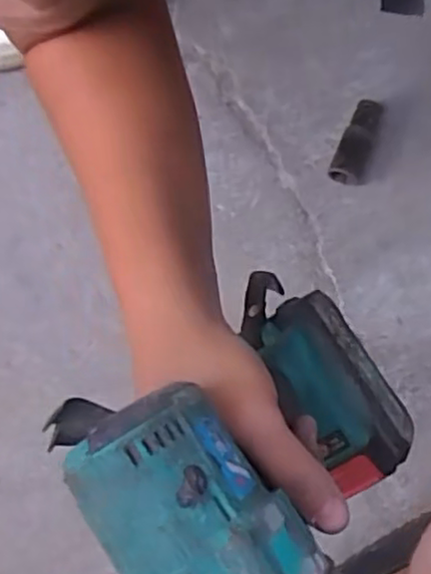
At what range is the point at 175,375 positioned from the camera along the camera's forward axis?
27.8cm

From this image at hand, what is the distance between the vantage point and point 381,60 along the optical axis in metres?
0.649

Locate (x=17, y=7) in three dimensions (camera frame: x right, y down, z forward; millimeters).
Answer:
(-95, -135, 340)

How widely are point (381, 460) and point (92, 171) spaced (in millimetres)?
223

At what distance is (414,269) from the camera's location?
0.608m

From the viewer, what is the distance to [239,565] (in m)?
0.212

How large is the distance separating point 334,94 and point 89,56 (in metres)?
0.341

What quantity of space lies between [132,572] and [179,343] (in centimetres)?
9.5

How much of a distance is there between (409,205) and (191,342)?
1.304ft

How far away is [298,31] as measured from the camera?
66.9 centimetres

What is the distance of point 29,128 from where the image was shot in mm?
664

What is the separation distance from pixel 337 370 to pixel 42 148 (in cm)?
40.2

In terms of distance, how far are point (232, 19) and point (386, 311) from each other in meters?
0.320

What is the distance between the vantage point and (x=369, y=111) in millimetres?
622

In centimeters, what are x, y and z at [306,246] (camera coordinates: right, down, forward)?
(8.5, -3.7, 62.4)

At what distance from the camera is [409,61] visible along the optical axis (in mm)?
642

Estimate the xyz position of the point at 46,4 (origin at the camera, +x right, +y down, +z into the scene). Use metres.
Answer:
(-0.082, -0.138, 0.342)

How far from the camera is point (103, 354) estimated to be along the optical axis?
608 millimetres
